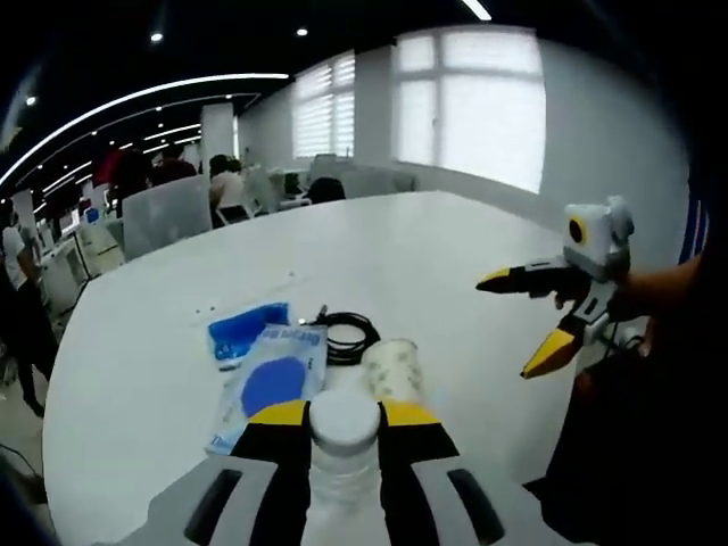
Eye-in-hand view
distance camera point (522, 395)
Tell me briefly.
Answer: Maybe 258 millimeters.
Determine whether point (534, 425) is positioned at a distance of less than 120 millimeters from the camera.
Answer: no
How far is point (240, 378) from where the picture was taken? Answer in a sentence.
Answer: That's 292 millimeters.
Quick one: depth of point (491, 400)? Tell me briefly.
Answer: Around 261 millimeters.
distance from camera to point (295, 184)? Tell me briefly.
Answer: Approximately 2882 millimeters.
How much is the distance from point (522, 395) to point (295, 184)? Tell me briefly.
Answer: 3187 millimeters
